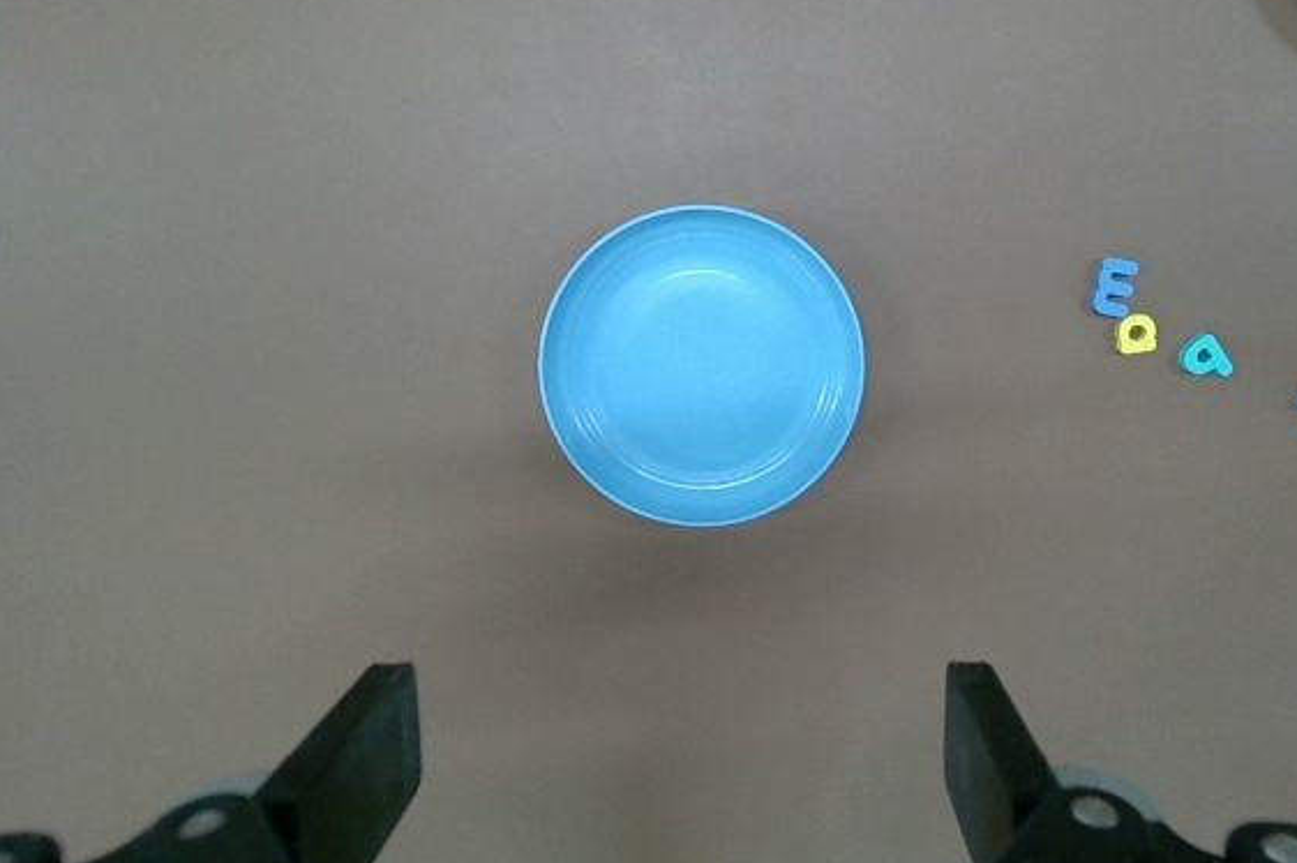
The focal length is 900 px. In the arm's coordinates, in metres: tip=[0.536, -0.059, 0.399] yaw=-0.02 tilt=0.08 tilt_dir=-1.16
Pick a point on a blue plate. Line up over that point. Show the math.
Blue plate: at (700, 347)
Spot straight below the gripper: (702, 342)
Error right in the picture ≈ -0.001 m
Error up in the picture ≈ -0.002 m
Picture right, in the arm's axes = (cos(yaw), sin(yaw)) = (cos(-0.02), sin(-0.02)) = (1.000, -0.020)
Picture up, in the arm's axes = (-sin(yaw), cos(yaw)) = (0.020, 1.000)
Move = error right × picture right + error up × picture up = -0.001 × (1.000, -0.020) + (-0.002) × (0.020, 1.000) = (-0.001, -0.002) m
Target = tip + move = (0.536, -0.059) + (-0.001, -0.002) = (0.535, -0.061) m
Distance to move = √((-0.001)² + (-0.002)²) = 0.002 m
Lined up before the move (within 0.02 m)? 0.002 < 0.02, so yes
